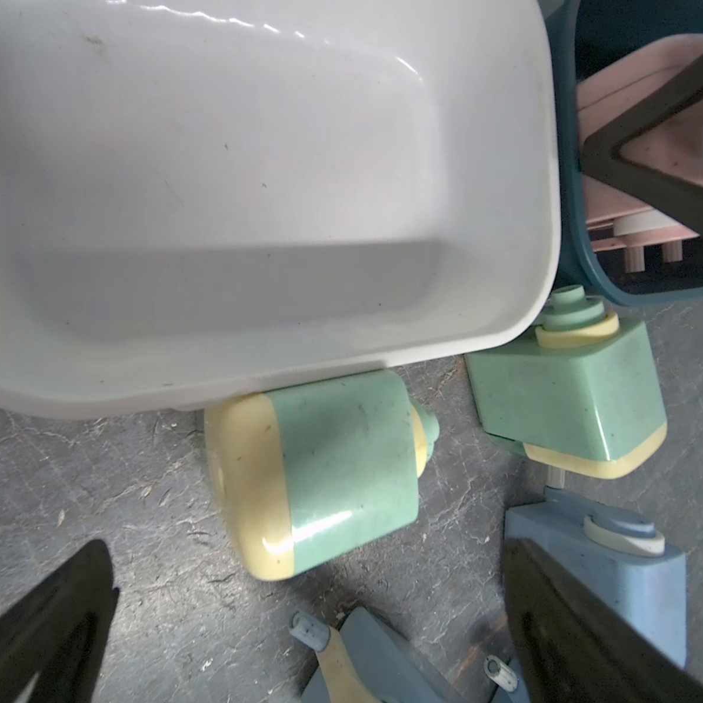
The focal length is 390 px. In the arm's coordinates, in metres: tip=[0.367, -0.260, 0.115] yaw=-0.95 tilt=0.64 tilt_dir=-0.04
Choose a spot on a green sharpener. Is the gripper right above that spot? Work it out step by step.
Green sharpener: at (319, 472)
Going straight down, the gripper lands at: (272, 529)
Offset right in the image: about 0.015 m
Offset up in the image: about 0.015 m
Image right, in the arm's axes = (cos(yaw), sin(yaw)) = (cos(-0.95), sin(-0.95)) = (0.582, -0.813)
Image up, in the arm's axes = (-sin(yaw), cos(yaw)) = (0.813, 0.582)
Move = offset right * image right + offset up * image up = 0.015 * (0.582, -0.813) + 0.015 * (0.813, 0.582) = (0.021, -0.003) m
Goal = tip + move = (0.367, -0.260) + (0.021, -0.003) = (0.388, -0.263) m
Length of the move = sqrt(0.021^2 + (-0.003)^2) = 0.021 m
Lined up (within 0.02 m)? 0.021 >= 0.02, so no
